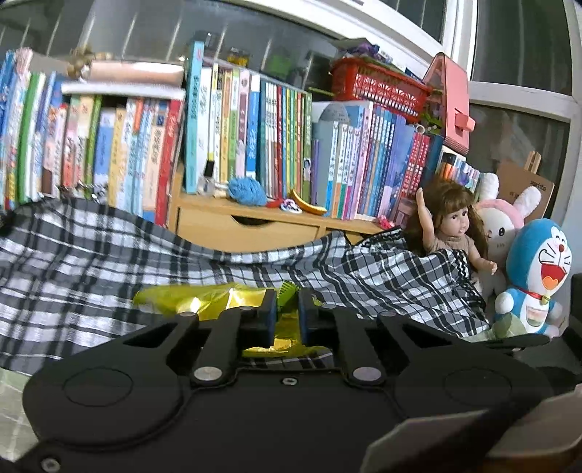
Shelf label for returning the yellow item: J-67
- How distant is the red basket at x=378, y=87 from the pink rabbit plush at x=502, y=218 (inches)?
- It's about 15.0 inches.
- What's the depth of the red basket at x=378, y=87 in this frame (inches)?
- 18.8 inches.
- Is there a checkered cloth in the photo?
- Yes, a black and white checkered cloth is in view.
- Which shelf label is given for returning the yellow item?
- J-67
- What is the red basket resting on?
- The red basket is resting on top of a row of books.
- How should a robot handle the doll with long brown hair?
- Grip its body gently, avoiding the hair.
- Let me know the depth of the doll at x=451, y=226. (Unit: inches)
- The camera is 17.6 inches from the doll at x=451, y=226.
